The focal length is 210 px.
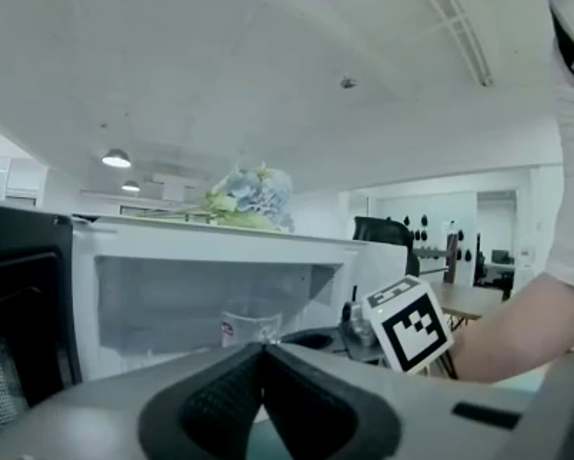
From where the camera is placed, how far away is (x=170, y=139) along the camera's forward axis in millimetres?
4778

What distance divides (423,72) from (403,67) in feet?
1.16

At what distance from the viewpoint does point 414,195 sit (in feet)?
16.86

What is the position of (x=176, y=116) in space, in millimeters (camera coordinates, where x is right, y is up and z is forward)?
(-2312, 2457, 3938)

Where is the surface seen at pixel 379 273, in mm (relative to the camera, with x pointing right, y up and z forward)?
(137, -64, 305)

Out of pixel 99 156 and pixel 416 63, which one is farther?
pixel 99 156

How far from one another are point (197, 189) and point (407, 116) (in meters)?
6.44

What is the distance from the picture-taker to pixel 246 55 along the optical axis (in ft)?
8.67

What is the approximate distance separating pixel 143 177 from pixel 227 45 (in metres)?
4.98

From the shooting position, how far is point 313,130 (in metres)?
4.79

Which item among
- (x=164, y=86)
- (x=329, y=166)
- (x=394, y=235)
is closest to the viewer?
(x=394, y=235)

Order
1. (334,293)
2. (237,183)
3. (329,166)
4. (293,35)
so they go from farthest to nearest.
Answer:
(329,166) > (293,35) > (334,293) > (237,183)

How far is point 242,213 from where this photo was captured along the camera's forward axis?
0.783 ft

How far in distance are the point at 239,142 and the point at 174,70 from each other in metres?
2.51

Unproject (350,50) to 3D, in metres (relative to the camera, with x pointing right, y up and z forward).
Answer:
(0.943, 2.520, 2.509)

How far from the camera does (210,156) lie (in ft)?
19.12

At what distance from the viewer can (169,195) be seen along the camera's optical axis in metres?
6.22

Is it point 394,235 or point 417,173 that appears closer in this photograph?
point 394,235

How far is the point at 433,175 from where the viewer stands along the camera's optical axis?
3.29m

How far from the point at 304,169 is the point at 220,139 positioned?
7.532 ft

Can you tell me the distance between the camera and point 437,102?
3043mm

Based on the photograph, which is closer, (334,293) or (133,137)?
(334,293)

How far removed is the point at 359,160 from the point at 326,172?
91.9 centimetres
